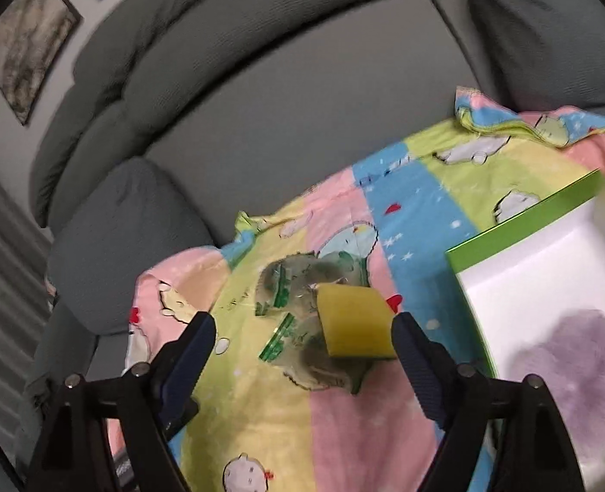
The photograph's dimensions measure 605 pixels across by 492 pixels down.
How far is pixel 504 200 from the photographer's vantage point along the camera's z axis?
258mm

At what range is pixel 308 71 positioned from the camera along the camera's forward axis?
0.444 m

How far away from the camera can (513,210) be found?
241mm

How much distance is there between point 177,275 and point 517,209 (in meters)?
0.544

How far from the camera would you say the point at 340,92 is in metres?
0.461

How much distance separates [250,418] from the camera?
27.7 centimetres

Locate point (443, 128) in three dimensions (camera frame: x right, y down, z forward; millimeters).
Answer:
(277, -232, 430)

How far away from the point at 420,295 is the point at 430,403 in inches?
8.14

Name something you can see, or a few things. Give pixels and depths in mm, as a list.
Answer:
- green box (519, 231): 171 mm

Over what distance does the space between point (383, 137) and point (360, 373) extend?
452 millimetres

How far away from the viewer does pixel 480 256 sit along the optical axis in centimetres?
18.9

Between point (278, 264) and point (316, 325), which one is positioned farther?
point (278, 264)

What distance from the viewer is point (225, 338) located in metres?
0.414

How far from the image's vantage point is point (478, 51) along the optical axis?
0.364 meters

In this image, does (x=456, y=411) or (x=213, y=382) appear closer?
(x=456, y=411)

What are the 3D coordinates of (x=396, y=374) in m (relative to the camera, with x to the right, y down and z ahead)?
(0.088, 0.121, 0.217)

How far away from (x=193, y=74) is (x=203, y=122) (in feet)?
0.380

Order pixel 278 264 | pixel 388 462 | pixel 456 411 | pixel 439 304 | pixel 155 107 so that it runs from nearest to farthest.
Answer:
pixel 456 411 → pixel 388 462 → pixel 439 304 → pixel 278 264 → pixel 155 107
